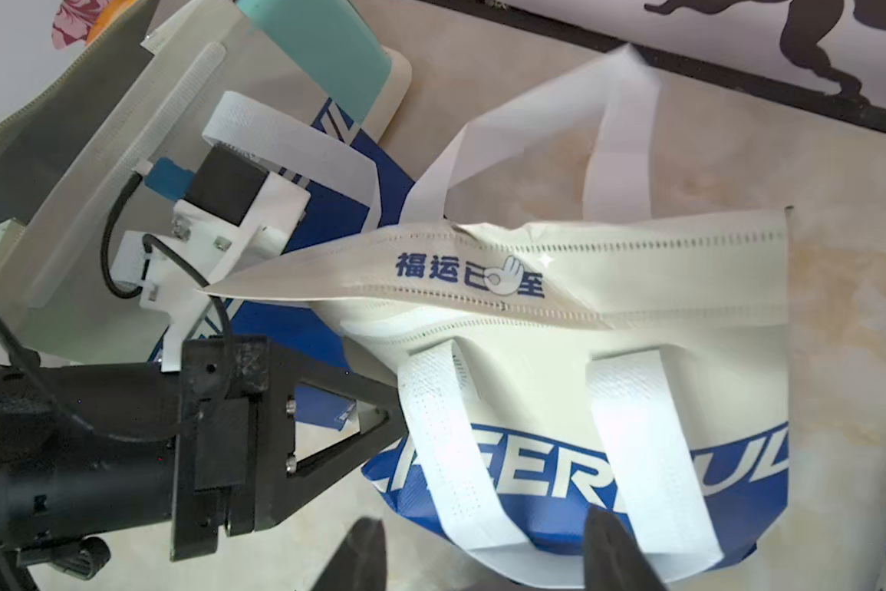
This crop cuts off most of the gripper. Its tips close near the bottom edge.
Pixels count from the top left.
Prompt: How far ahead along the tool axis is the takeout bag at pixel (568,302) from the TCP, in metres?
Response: 0.089 metres

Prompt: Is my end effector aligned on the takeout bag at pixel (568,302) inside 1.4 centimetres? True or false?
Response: false

